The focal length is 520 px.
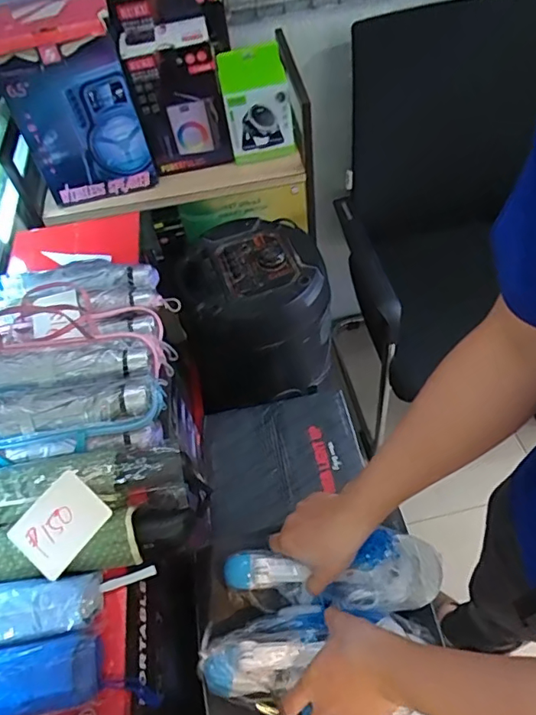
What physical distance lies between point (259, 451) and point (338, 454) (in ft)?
0.45

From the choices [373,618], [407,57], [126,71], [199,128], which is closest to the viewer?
[373,618]

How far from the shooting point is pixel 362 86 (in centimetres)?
107.8

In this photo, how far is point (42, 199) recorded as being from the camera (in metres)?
0.97

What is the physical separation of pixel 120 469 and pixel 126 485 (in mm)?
17

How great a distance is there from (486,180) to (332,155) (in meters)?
0.42

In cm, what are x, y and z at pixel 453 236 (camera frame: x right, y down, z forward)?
(47.7, -31.1, 133.3)

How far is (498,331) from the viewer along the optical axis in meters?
0.45

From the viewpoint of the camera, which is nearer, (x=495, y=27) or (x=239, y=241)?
(x=239, y=241)

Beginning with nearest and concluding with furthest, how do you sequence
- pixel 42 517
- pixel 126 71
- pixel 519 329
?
pixel 519 329 < pixel 42 517 < pixel 126 71

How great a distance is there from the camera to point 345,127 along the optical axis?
1.22 m

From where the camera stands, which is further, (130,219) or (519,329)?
(130,219)

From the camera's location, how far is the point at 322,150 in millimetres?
1196

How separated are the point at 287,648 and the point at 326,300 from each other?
0.53 meters

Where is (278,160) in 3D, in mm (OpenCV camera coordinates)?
(20, -364, 963)

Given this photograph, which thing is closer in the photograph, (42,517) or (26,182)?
(42,517)

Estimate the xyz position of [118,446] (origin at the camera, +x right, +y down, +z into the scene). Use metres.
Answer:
(-0.160, 0.096, 0.557)

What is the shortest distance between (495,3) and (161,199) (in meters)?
0.86

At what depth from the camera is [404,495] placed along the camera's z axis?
512mm

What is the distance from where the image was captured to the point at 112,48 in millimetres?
787

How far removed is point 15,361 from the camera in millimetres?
597

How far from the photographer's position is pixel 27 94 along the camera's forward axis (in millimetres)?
795

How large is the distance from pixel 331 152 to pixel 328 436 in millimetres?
697
